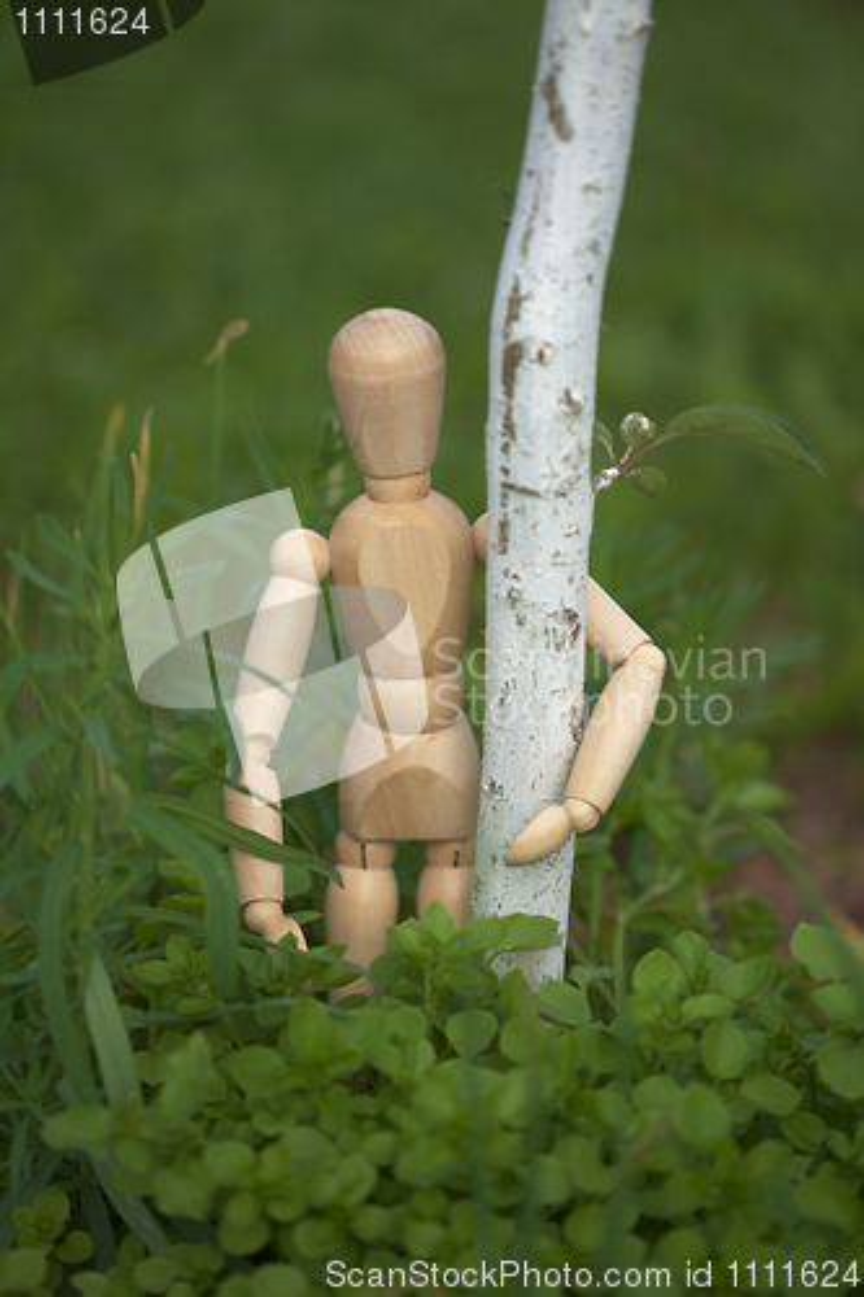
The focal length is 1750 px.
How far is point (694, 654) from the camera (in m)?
0.610
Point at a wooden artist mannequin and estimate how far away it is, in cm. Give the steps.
Pixel: (403, 678)
Edges: (367, 989), (393, 309)
Size in pixels = √((393 - 367)² + (989 - 309)²) = 680 px
Real size ≈ 18.8 cm
Depth = focal length × real size / size in pixels = 1750 × 18.8 / 680 = 48.4 cm
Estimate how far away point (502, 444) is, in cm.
44.8
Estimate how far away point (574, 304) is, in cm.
43.4
